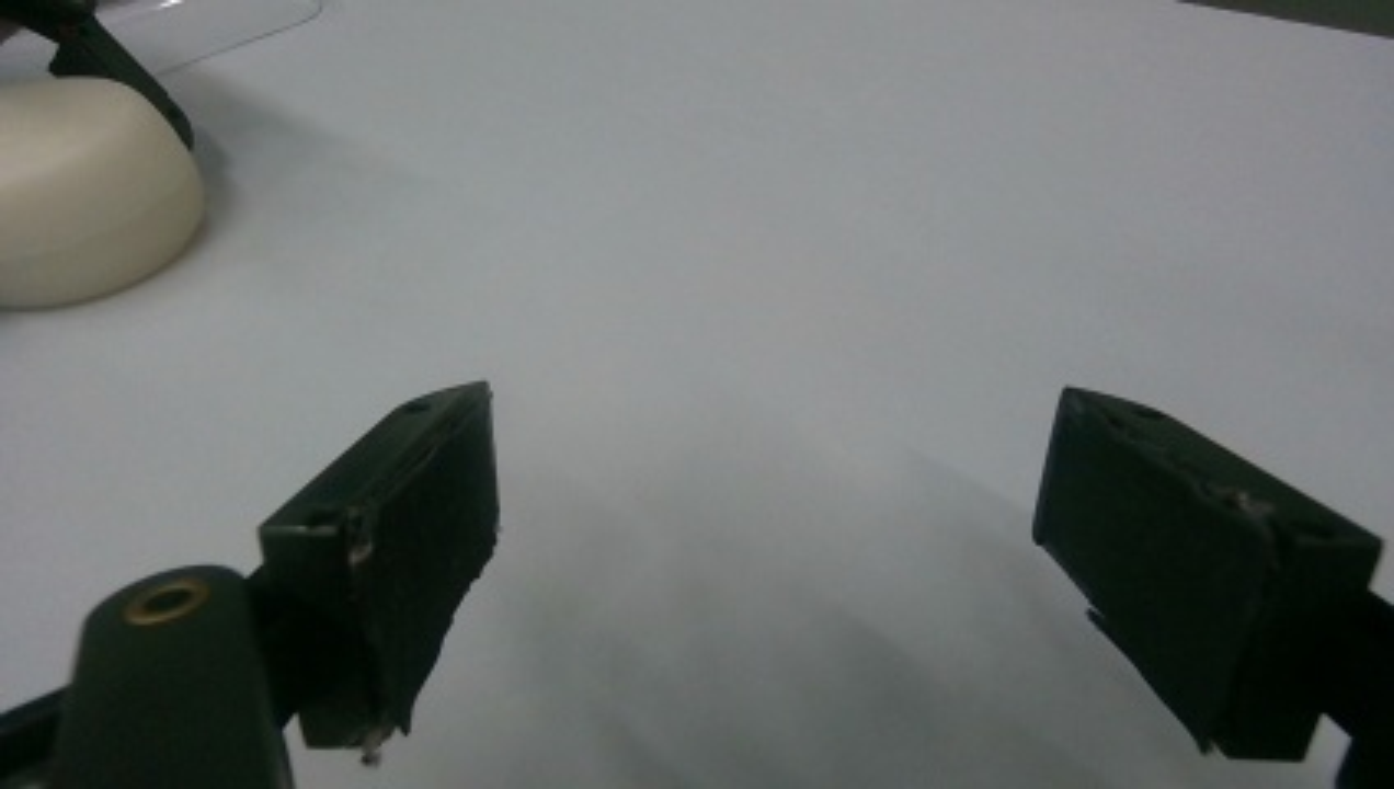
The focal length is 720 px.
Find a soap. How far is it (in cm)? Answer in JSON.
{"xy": [90, 189], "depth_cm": 17.1}
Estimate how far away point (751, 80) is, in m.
0.267
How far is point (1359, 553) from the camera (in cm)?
6.1
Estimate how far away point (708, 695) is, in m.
0.119
